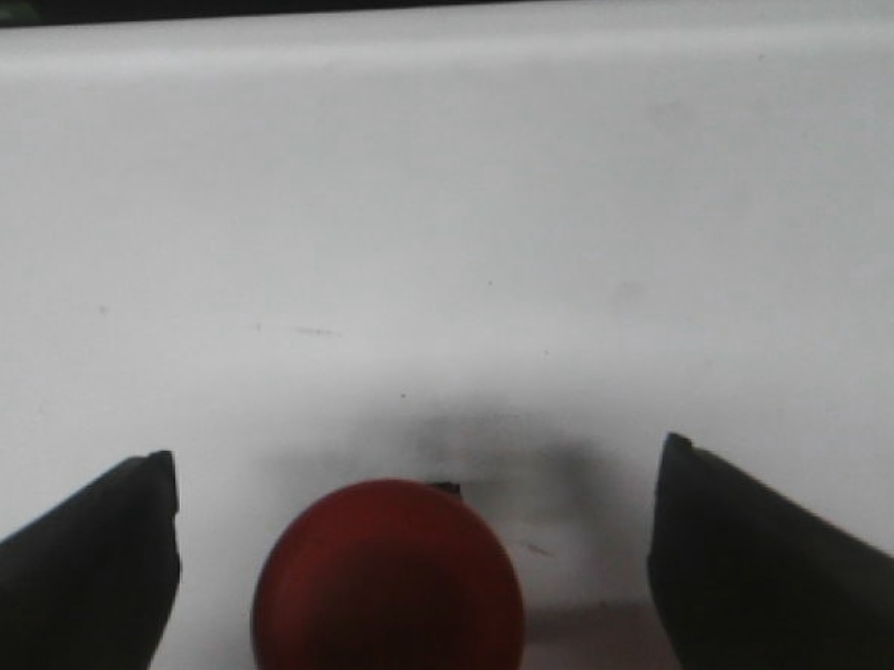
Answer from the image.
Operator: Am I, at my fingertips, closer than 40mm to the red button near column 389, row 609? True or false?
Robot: true
